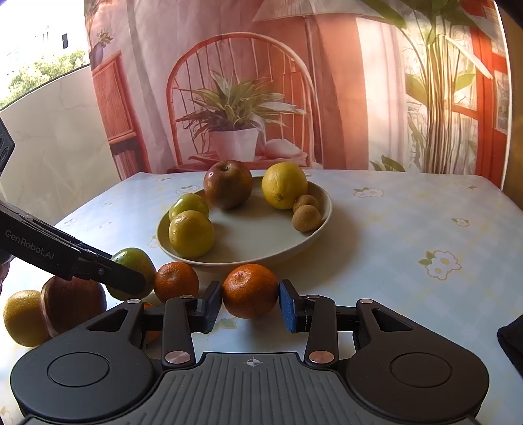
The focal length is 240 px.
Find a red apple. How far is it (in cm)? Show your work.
Position in the image: (227, 182)
Endpoints: (204, 190), (252, 178)
Apparent span = √((252 − 204)² + (190 − 178)²) = 49 px
Physical span ≈ 6.3 cm
Distance = focal length × physical span / apparent span = 240 × 6.3 / 49 = 30.9 cm
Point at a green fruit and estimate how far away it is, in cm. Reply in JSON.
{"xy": [189, 201], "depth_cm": 26.7}
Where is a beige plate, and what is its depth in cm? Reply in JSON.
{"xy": [255, 232], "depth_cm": 26.4}
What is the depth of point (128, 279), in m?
0.159
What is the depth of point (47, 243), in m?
0.098
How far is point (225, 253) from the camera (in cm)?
24.0
